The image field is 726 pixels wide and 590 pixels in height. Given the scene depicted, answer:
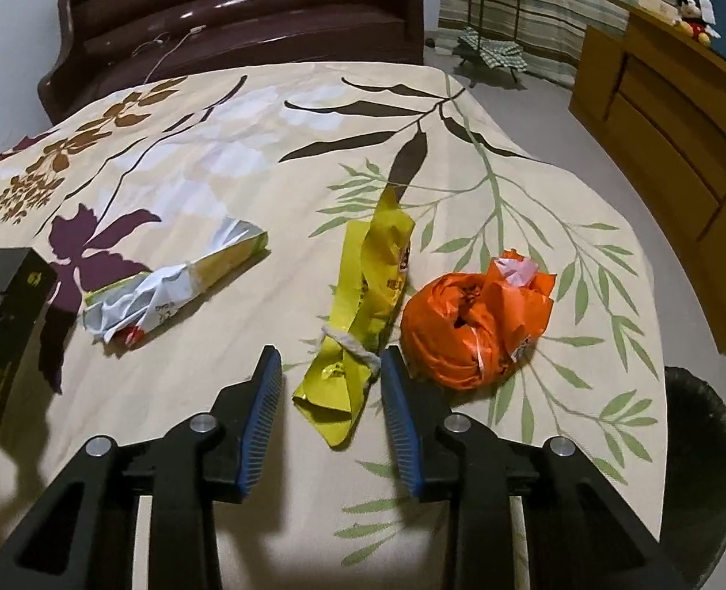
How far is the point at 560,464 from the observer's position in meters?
0.066

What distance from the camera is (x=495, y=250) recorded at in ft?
0.536

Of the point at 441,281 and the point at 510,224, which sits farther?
the point at 510,224

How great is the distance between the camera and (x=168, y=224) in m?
0.176

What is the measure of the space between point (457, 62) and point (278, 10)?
1.058 meters

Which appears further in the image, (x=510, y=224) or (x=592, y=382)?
(x=510, y=224)

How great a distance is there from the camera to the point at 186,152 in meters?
0.216

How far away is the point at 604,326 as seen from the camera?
13.5cm

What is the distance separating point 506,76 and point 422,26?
580mm

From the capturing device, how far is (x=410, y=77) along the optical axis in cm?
31.2

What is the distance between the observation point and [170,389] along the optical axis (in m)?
0.127

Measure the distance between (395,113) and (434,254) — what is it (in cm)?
16.1

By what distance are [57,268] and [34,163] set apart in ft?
0.762

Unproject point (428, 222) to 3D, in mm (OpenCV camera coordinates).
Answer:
(33, -36, 174)

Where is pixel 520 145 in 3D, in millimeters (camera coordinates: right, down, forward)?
(639, -577, 1223)

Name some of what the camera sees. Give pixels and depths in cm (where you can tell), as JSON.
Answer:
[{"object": "dark round bin", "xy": [700, 473]}, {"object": "balled-up orange plastic bag", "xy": [470, 329], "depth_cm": 11.7}, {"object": "yellow wrapper", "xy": [366, 318], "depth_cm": 12.5}, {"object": "crumpled silver-and-yellow snack packet", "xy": [170, 289], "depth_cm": 13.5}]

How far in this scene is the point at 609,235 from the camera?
16.7cm

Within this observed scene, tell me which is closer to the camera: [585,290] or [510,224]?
[585,290]
